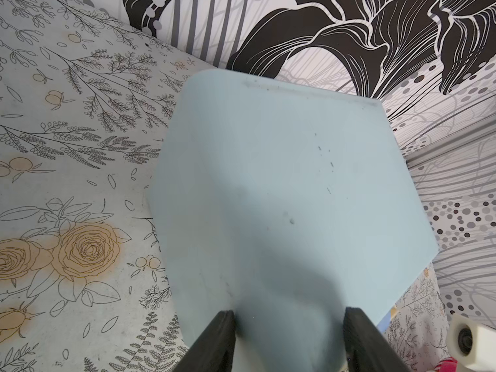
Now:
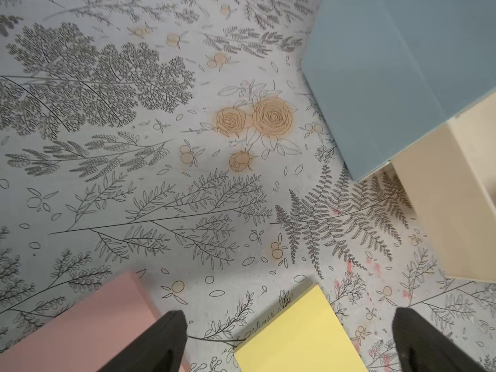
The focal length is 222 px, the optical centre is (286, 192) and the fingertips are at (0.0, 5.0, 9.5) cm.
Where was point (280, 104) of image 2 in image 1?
[106, 233]
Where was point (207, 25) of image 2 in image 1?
[13, 114]
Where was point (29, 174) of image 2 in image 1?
out of view
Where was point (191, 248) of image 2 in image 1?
out of view
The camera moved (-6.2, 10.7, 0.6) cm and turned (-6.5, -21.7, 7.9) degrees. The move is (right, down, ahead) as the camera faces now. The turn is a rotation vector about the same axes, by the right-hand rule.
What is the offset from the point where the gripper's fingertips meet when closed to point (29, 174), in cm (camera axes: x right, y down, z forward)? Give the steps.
Match in image 1: out of view, so can't triangulate
Depth ≈ 16.3 cm
Right of the camera = (x - centre x) × depth / focal length = (29 - 286) × 16.3 / 222 = -18.9 cm
Down from the camera = (y - centre y) × depth / focal length = (174 - 192) × 16.3 / 222 = -1.3 cm
Offset = (right, down, depth) - fingertips = (-18.9, -1.3, 16.3) - (0.0, 5.0, 9.5) = (-18.9, -6.3, 6.8) cm
Is that point where the fingertips would close? no
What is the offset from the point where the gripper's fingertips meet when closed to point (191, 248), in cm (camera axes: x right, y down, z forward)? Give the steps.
Match in image 1: out of view, so can't triangulate
Depth ≈ 17.4 cm
Right of the camera ≈ -7.4 cm
Down from the camera ≈ 4.1 cm
Offset = (right, down, depth) - fingertips = (-7.4, 4.1, 17.4) - (0.0, 5.0, 9.5) = (-7.4, -0.9, 7.9) cm
Is that point where the fingertips would close? no
